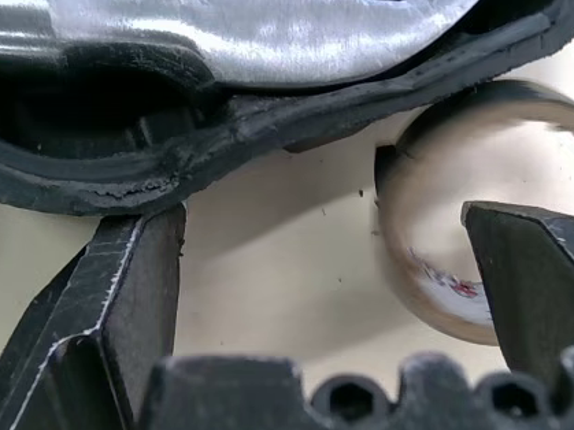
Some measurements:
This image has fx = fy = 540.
By my estimate, the tape roll at pixel (439,192) is 0.118 meters from the camera.
The distance from the camera to the spot at pixel (504,95) comes out to 0.109 meters.
From where the picture was taken, the hammer at pixel (229,3) is about 0.089 meters away.
The 3D distance between the tape roll at pixel (439,192) and the hammer at pixel (229,3) comes to 0.060 meters.
Measured from the camera, the spot at pixel (503,274) is 0.096 meters away.
The spot at pixel (437,169) lies at a distance from the spot at pixel (503,274) of about 0.030 meters.
The distance between the lens and the spot at pixel (437,169) is 0.117 meters.
